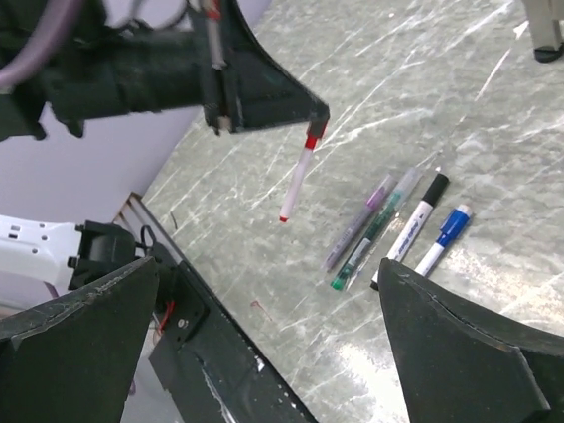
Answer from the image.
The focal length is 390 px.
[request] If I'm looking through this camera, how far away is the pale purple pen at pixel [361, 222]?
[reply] Depth: 396 mm.
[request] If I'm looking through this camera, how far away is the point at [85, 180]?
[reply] Depth: 724 mm.
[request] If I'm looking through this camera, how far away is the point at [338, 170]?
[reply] Depth: 456 mm.
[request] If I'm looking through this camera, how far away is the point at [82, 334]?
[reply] Depth: 95 mm.
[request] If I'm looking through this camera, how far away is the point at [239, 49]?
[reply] Depth: 291 mm.
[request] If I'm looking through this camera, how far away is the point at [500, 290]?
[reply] Depth: 295 mm.
